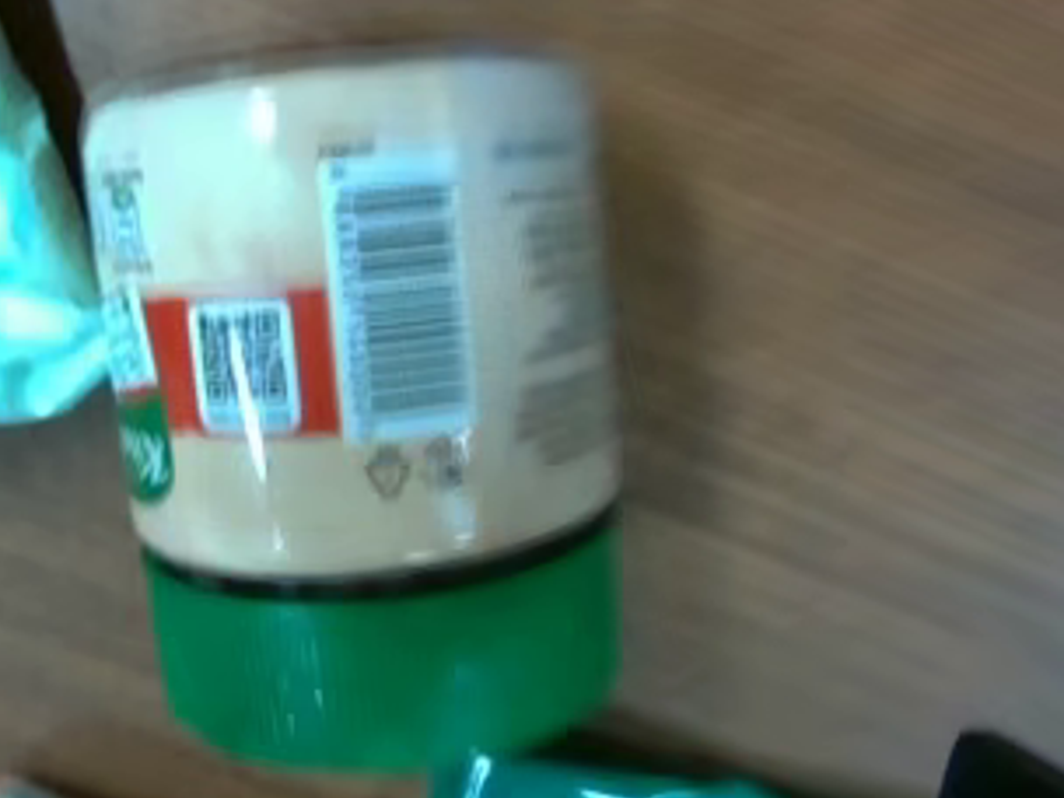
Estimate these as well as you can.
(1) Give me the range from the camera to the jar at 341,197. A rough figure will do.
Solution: 13cm.
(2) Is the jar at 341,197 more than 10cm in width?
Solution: No.
